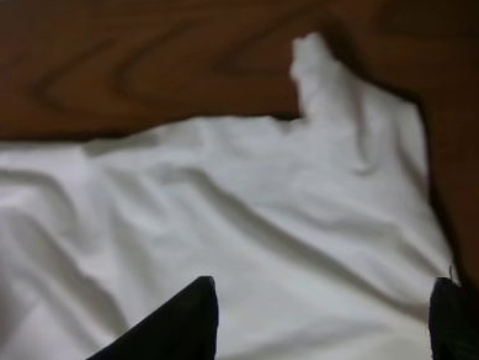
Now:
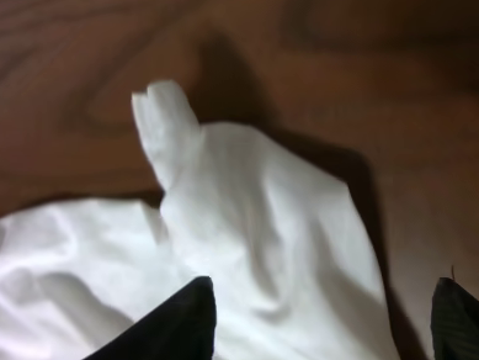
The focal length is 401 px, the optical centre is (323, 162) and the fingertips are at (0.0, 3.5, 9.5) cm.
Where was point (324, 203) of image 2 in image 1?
[401, 110]
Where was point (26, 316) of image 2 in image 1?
[163, 195]
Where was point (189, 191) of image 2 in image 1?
[328, 89]
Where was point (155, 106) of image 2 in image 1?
[310, 45]
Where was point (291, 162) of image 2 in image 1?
[380, 91]
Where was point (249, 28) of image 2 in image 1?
[357, 19]
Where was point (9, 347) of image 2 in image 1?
[139, 221]
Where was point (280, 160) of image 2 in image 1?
[373, 90]
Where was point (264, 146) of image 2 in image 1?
[362, 82]
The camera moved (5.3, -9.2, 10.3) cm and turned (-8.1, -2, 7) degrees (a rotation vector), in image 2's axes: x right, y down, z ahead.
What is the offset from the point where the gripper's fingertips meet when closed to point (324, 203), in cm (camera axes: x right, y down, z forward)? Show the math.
Same point in image 1: (401, 110)
Lens distortion: small
With the camera's turn undone = (401, 110) rotated by (8.1, 2, -7) degrees = (408, 40)
Shift in y = 40 - 203 = -163 px
Pixels from centre = 40 - 162 = -122 px
Depth = (focal length * move down - pixels from centre * move ahead) / shift = (401 * (-9.2) - (-122) * 10.3) / (-163) = (-3689.2 - (-1256.6)) / (-163) = -2432.6 / (-163) = 14.9 cm
Right of the camera = (x - centre x) * depth / focal length = (324 - 323) * 14.9 / 401 = 0.0 cm
Down from the camera = (y - centre y) * depth / focal length = (203 - 162) * 14.9 / 401 = 1.5 cm
From the fingertips = (right, down, depth) - fingertips = (0.0, 1.5, 14.9) - (0.0, 3.5, 9.5) = (0.0, -2.0, 5.4) cm
Is that point where the fingertips would close? no
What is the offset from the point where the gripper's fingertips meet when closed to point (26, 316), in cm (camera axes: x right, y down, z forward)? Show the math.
Same point in image 1: (163, 195)
Lens distortion: small
With the camera's turn undone = (163, 195) rotated by (8.1, 2, -7) degrees = (181, 156)
Shift in y = 156 - 316 = -160 px
Pixels from centre = 156 - 162 = -6 px
Depth = (focal length * move down - pixels from centre * move ahead) / shift = (401 * (-9.2) - (-6) * 10.3) / (-160) = (-3689.2 - (-61.8)) / (-160) = -3627.4 / (-160) = 22.7 cm
Right of the camera ~ -17.1 cm
Down from the camera ~ 8.8 cm
From the fingertips = (right, down, depth) - fingertips = (-17.1, 8.8, 22.7) - (0.0, 3.5, 9.5) = (-17.1, 5.3, 13.2) cm
Is that point where the fingertips would close? no
